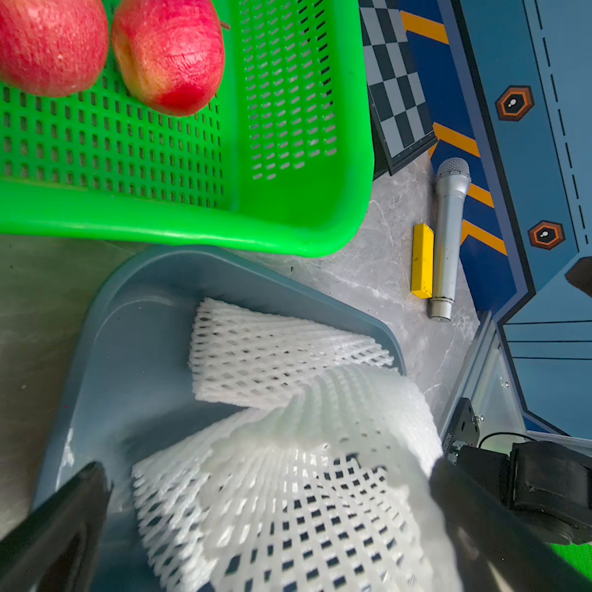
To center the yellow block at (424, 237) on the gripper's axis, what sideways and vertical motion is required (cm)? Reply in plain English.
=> Move the gripper 20.6 cm right and 5.2 cm down.
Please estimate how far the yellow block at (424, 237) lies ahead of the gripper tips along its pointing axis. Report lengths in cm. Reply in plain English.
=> About 36.3 cm, forward only.
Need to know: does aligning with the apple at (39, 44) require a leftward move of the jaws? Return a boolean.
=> True
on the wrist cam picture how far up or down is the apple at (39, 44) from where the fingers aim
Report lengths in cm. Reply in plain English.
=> Shift 11.2 cm up to line up.
